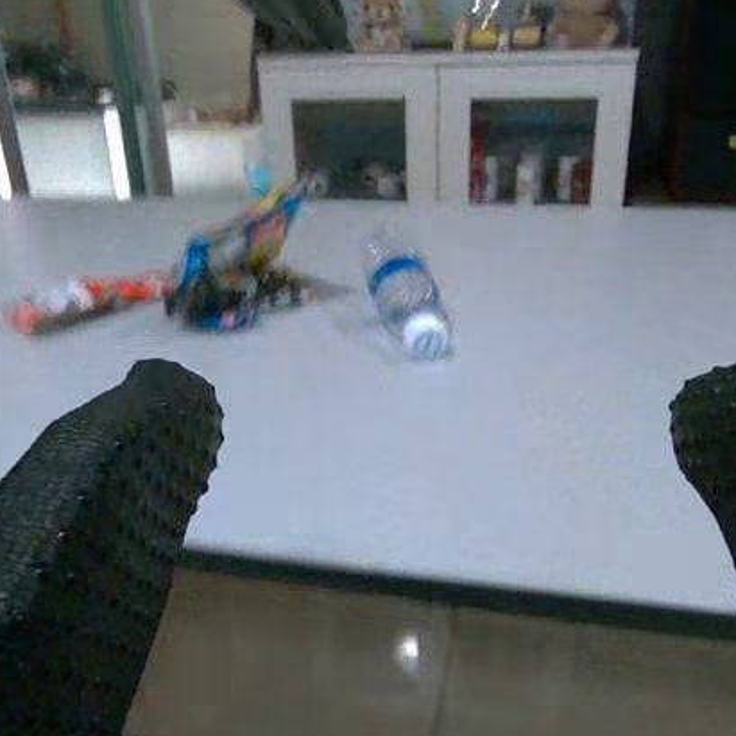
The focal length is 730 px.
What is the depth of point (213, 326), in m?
0.529
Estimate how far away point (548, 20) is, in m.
1.497
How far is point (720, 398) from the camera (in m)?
0.095
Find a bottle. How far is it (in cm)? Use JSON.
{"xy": [400, 283], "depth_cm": 55.0}
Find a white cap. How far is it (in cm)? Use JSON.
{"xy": [425, 332], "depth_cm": 49.3}
